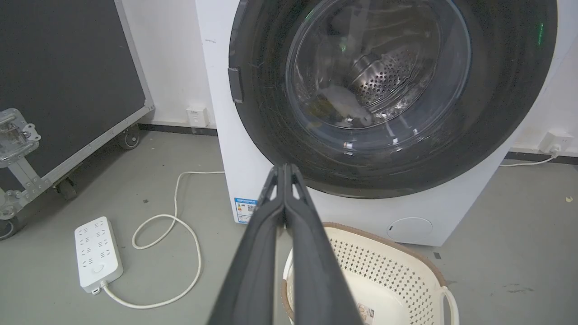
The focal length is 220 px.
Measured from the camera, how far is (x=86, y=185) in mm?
882

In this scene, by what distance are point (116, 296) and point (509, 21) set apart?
94.5 cm

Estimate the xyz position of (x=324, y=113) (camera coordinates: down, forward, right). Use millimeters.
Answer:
(-92, 468, 80)

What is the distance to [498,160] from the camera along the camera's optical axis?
431 mm

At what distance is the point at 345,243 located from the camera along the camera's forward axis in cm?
54.6

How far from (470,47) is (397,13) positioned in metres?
0.12

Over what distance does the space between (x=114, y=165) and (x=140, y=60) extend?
0.50 m

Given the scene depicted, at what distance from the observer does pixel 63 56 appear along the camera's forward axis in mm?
671

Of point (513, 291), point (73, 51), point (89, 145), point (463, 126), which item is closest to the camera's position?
point (463, 126)

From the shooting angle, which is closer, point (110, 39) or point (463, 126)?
point (463, 126)

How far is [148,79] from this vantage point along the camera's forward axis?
1.06m

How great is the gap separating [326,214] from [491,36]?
0.48 metres

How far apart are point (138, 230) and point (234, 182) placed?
15.61 inches

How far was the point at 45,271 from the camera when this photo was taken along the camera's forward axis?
0.58 meters

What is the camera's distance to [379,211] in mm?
563

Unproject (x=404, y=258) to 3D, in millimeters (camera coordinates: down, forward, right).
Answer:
(226, 482, 261)

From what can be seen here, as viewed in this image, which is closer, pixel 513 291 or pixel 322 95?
pixel 322 95

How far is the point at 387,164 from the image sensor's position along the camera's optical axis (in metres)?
0.44

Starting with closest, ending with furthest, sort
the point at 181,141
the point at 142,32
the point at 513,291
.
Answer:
1. the point at 513,291
2. the point at 142,32
3. the point at 181,141

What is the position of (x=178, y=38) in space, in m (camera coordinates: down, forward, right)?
(-0.509, 0.930, -0.465)

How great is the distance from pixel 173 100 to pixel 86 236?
0.71 metres

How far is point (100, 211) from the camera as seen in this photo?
30.41 inches
